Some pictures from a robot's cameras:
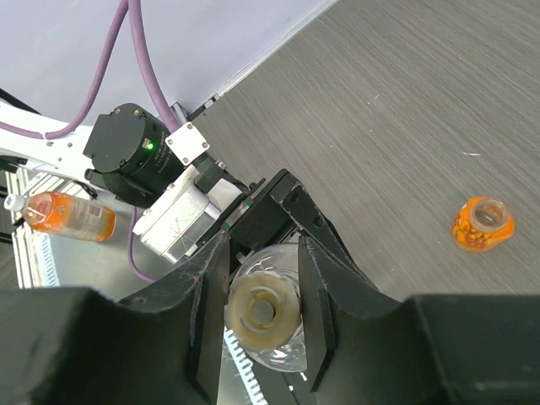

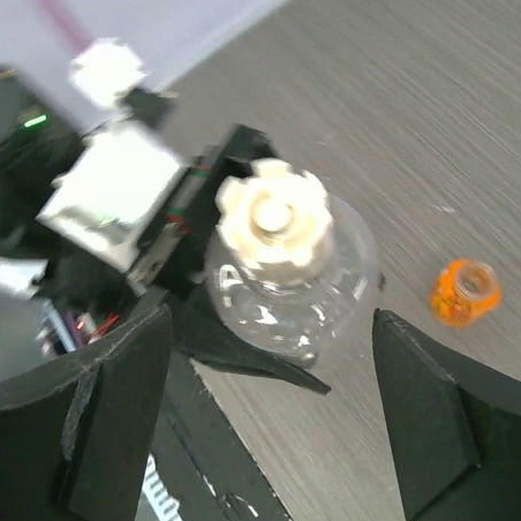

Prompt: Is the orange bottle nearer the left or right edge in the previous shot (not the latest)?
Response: Right

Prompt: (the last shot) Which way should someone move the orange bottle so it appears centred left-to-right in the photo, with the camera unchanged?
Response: Left

